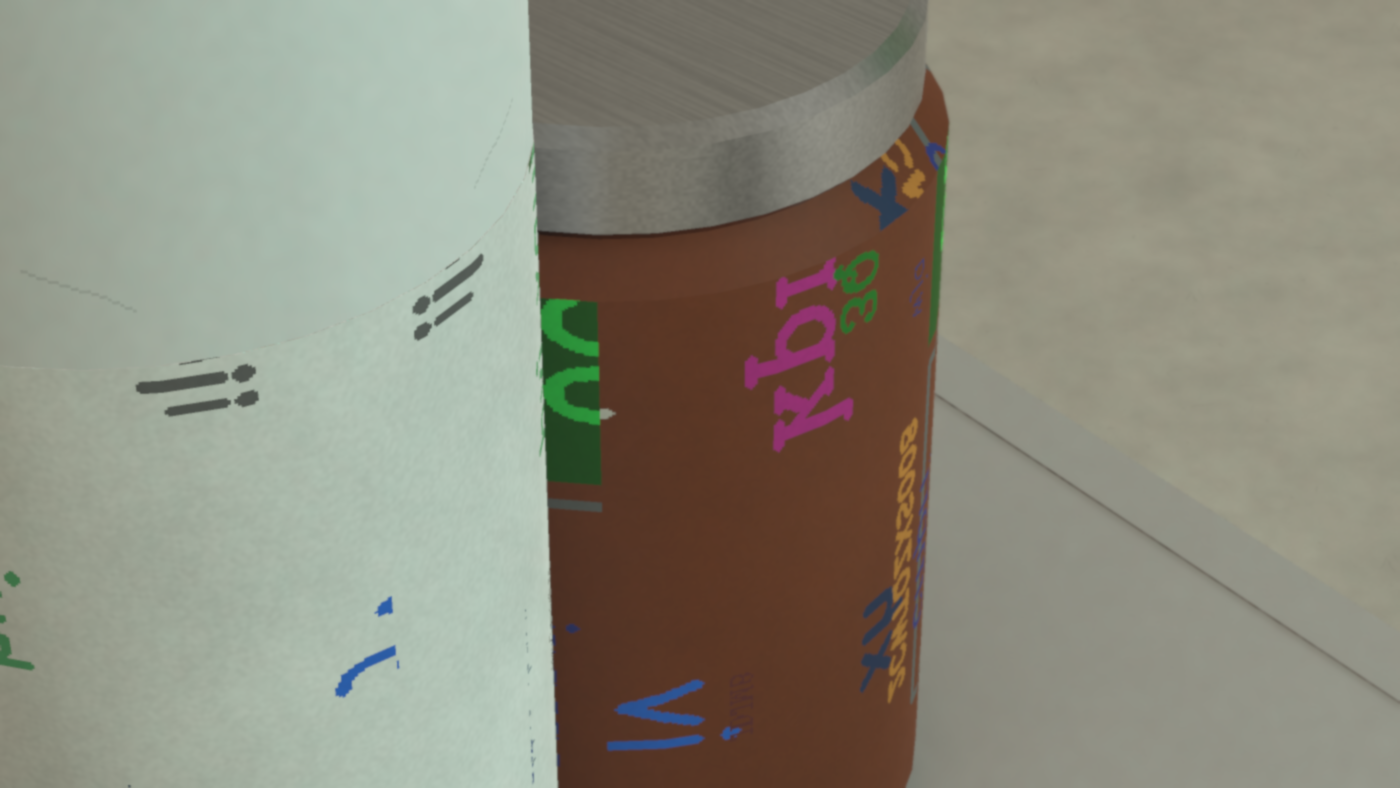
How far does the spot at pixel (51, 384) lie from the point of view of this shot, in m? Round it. 0.3 m
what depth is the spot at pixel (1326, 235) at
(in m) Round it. 1.6 m
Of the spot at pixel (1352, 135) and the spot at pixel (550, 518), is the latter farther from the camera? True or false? false
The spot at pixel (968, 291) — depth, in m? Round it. 1.6 m
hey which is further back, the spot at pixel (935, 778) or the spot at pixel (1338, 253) the spot at pixel (1338, 253)
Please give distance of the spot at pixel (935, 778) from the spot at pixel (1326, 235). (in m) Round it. 1.2 m
